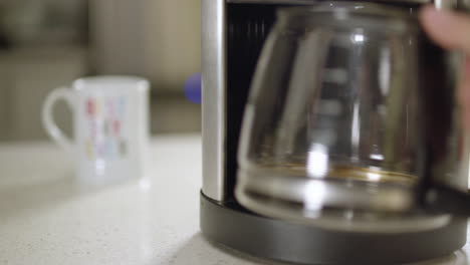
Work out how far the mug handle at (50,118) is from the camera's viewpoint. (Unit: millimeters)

907 mm

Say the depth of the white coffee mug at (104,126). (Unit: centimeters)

85.5 cm

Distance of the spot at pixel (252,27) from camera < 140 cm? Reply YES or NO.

YES

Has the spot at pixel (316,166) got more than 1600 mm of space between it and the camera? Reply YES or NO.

NO

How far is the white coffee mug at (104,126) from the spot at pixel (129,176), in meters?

0.052 m

